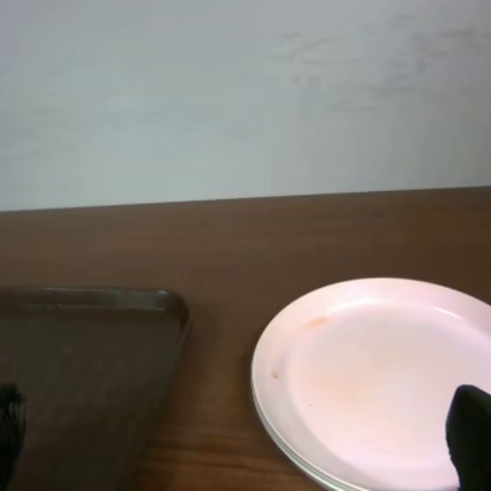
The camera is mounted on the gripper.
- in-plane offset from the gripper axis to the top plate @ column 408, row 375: right 12.3 cm, then down 14.3 cm
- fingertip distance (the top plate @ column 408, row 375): 25.7 cm
